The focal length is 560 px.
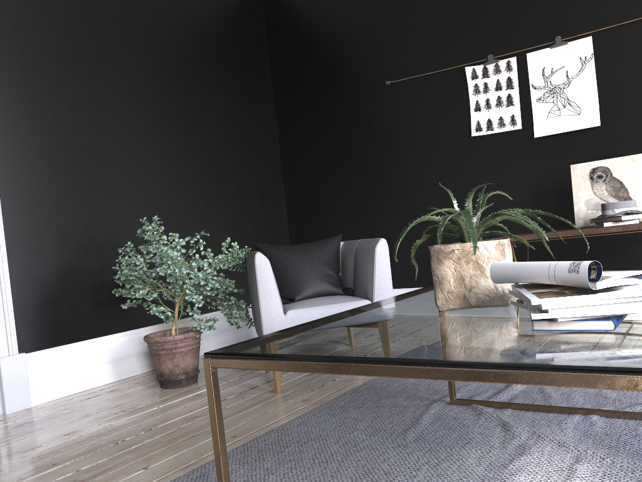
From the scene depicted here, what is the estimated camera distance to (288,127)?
18.4ft

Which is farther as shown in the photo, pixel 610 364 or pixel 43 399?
pixel 43 399

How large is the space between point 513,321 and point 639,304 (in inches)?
11.8

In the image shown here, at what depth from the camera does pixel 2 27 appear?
3536 millimetres

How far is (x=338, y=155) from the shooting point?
17.4 ft

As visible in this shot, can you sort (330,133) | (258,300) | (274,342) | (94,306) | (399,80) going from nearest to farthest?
(274,342) < (258,300) < (94,306) < (399,80) < (330,133)

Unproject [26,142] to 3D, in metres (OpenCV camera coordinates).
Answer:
(-1.91, -0.71, 3.60)

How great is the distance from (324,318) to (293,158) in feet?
13.2

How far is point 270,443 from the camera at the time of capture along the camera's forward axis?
2.30m

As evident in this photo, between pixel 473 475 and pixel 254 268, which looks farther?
pixel 254 268

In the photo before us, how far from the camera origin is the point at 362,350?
46.8 inches

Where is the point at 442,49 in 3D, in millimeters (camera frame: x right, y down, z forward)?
(1013, -1678, 4617)

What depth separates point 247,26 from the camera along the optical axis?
17.9 ft

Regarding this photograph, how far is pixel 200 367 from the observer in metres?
4.09

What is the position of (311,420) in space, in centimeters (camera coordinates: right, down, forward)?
(-4, 77, 254)

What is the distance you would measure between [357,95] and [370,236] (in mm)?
1304

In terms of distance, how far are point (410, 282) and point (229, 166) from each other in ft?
6.42

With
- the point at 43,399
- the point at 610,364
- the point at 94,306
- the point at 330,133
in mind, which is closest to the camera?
the point at 610,364

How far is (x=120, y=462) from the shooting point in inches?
90.3

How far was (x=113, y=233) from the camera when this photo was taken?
4065 millimetres

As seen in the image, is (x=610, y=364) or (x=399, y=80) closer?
(x=610, y=364)

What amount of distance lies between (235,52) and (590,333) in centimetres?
485

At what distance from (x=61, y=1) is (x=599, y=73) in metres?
3.82
